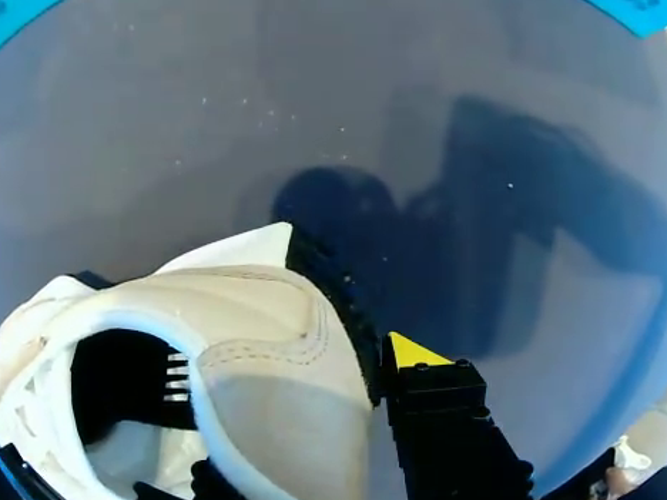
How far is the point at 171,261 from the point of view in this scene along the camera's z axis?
0.507ft

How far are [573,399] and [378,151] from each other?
0.30 m

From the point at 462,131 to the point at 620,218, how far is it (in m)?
0.20

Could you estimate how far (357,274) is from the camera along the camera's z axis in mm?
169

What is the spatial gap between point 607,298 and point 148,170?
38.6 centimetres

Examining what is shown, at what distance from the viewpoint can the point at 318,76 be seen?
15.7 centimetres

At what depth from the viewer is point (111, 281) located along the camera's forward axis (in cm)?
15.6

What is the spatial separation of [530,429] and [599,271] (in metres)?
0.16

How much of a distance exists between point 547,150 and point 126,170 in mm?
295

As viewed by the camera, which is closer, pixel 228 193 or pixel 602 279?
pixel 228 193

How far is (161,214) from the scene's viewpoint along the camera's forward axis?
0.16 m

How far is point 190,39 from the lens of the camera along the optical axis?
0.15m

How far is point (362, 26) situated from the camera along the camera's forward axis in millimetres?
156

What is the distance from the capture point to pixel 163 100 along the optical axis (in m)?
0.15

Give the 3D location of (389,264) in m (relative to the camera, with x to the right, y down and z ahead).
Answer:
(0.032, 0.008, 0.171)

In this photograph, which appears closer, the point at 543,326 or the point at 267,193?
the point at 267,193

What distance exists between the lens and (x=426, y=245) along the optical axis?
172 millimetres

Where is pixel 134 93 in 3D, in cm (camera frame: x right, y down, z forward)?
(-13.5, -9.8, 14.6)

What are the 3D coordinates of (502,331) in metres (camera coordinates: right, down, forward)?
(0.117, 0.060, 0.182)

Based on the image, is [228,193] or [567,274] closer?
[228,193]

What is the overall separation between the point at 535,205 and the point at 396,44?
148 millimetres
